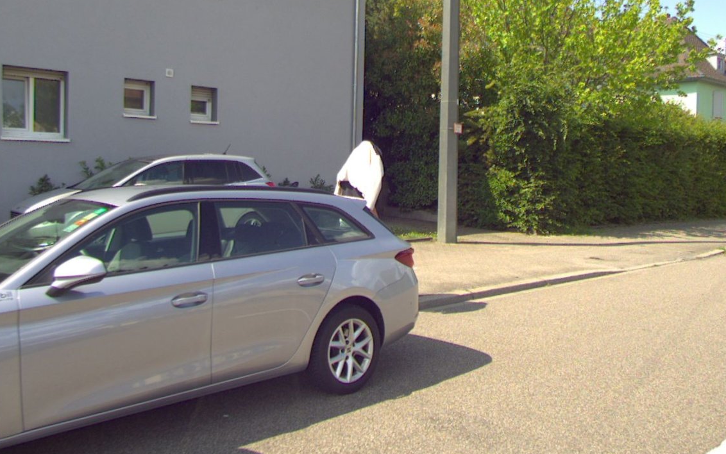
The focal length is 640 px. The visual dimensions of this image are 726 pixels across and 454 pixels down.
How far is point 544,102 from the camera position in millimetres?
15429

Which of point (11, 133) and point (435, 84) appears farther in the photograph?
point (435, 84)

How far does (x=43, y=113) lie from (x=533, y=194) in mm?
11543

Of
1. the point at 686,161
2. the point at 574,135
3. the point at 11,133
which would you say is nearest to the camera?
the point at 11,133

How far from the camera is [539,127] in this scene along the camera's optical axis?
15932 mm

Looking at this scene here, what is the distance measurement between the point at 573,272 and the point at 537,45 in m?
12.8

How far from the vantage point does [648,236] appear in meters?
16.4

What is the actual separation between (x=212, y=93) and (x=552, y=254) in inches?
316

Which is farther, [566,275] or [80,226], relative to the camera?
[566,275]

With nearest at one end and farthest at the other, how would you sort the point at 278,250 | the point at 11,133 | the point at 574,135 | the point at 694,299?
the point at 278,250 < the point at 694,299 < the point at 11,133 < the point at 574,135

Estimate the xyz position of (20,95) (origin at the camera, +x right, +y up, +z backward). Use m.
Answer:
(-6.41, 2.35, -11.49)

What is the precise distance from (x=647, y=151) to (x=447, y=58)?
992cm

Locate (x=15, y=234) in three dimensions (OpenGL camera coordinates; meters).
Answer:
(-2.40, -0.05, -4.31)

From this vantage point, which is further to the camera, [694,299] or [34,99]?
[34,99]

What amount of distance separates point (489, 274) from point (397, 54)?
8761 millimetres

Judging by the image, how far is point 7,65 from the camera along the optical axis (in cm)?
1116

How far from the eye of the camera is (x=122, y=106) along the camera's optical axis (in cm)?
1246

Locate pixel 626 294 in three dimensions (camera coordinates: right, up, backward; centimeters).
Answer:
(353, -85, -882)

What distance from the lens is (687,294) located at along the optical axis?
8.90 metres

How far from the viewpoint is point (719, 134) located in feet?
75.3

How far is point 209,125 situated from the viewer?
45.4 ft

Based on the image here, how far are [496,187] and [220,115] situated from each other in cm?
744

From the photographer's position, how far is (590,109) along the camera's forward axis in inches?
708
